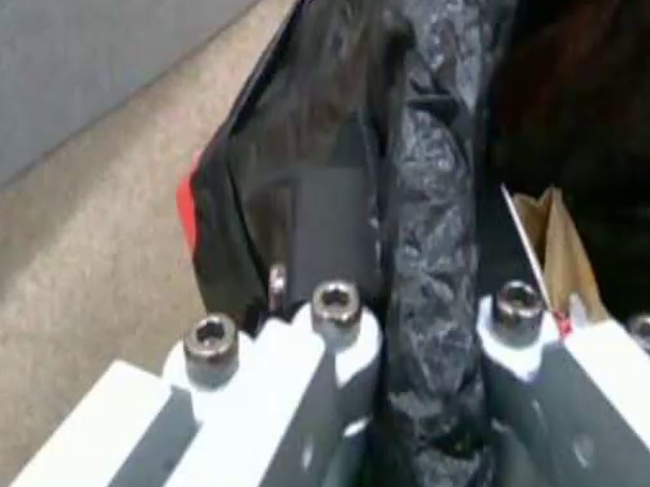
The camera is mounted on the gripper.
The scene depth at the spot at 83,46 is 54.8 cm.
Between the spot at 144,209 and the spot at 273,153, the one that comes first in depth is the spot at 273,153.
In this image, the depth of the spot at 51,280 is roughly 53.6 cm.
